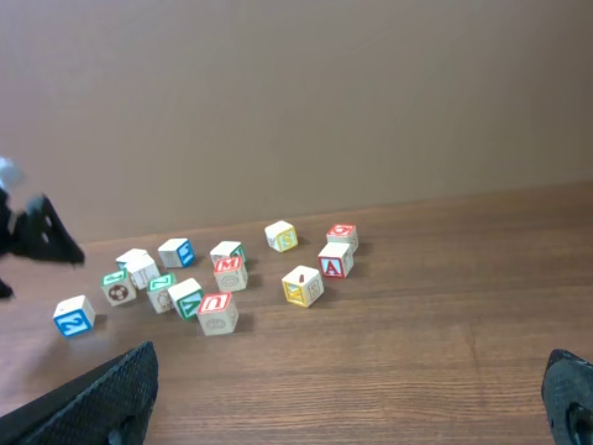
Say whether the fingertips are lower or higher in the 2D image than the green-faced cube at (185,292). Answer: lower
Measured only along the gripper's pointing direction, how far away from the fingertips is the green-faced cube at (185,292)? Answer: 288 millimeters
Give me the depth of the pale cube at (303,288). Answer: 414 millimeters
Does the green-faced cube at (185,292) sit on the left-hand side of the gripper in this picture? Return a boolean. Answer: true
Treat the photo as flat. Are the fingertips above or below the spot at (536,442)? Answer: above
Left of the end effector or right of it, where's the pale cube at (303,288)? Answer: left
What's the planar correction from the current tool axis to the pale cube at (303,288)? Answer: 51 millimeters to the left; 164 millimeters down
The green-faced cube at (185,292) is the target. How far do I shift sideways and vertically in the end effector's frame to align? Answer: 180 millimeters to the left; 177 millimeters down
